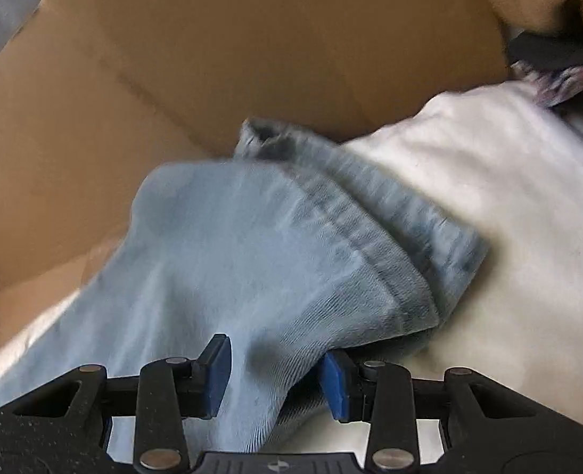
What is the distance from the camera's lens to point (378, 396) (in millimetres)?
81

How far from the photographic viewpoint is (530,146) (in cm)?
17.4

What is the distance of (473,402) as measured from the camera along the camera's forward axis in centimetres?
7.2

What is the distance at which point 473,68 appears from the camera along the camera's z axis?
8.12 inches

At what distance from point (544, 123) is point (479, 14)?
7.1 centimetres

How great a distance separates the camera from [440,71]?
0.212m

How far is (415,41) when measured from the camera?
0.198 m

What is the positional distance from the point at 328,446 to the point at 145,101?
0.755ft

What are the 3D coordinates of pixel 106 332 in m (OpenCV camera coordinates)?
(-0.115, 0.059, 0.222)

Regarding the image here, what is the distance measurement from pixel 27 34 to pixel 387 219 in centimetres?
25.2

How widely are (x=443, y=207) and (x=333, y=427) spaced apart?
117 millimetres

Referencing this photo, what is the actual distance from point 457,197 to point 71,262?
16.52 inches

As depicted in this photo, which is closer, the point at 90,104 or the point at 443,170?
the point at 443,170

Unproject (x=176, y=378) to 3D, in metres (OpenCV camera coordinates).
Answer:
(-0.030, 0.037, 0.095)

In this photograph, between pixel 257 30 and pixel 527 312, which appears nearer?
pixel 527 312

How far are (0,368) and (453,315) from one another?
0.473m

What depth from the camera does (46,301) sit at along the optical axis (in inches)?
16.20

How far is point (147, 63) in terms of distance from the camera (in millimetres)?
216

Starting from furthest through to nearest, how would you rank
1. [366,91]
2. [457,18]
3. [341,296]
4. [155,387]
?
1. [366,91]
2. [457,18]
3. [341,296]
4. [155,387]

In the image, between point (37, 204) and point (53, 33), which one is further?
point (37, 204)

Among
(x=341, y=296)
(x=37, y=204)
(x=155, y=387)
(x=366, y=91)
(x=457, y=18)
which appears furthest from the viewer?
(x=37, y=204)

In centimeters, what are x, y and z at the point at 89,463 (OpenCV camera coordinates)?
(-3.2, 3.5, 4.9)

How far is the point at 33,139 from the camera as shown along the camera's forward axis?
0.272 m
